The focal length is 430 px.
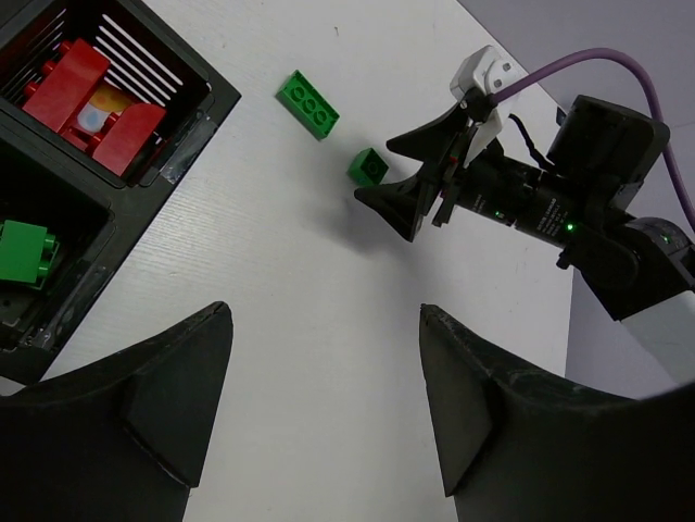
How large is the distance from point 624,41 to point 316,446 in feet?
2.272

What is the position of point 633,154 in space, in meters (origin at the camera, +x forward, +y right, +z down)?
(0.313, 0.219, -0.082)

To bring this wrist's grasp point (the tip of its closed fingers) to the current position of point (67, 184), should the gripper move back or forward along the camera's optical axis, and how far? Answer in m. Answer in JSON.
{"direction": "forward", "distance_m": 0.050}

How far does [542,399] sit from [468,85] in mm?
290

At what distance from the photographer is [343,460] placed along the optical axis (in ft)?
1.477

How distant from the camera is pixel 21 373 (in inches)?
7.30

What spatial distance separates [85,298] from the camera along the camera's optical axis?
20.1cm

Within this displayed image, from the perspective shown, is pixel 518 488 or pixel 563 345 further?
pixel 563 345

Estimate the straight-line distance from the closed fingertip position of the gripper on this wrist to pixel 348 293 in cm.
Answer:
31.2

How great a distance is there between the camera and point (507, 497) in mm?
72

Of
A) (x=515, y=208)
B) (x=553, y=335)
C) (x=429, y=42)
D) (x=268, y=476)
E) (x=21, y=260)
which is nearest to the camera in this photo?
(x=21, y=260)

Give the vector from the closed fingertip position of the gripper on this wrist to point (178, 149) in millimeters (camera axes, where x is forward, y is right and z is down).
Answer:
(80, -82, -79)

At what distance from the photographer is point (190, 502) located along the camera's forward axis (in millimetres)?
354

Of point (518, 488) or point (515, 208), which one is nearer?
point (518, 488)

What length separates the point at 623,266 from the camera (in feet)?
1.015

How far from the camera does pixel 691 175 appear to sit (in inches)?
28.76

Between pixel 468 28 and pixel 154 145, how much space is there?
0.526 m

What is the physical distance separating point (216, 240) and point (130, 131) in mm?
137

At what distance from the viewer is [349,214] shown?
466 mm

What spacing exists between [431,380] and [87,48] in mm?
259

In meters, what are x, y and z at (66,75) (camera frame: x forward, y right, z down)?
(0.234, -0.152, -0.105)

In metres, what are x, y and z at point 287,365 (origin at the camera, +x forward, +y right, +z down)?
(0.414, -0.051, 0.098)

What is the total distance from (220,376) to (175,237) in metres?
0.245

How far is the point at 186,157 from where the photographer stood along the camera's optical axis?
23.2 cm

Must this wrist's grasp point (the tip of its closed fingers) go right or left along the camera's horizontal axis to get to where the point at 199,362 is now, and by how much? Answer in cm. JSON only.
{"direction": "left", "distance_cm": 3.3}

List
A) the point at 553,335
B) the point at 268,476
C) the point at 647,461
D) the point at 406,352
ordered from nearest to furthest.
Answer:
the point at 647,461, the point at 268,476, the point at 406,352, the point at 553,335

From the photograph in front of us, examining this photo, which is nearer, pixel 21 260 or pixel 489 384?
pixel 489 384
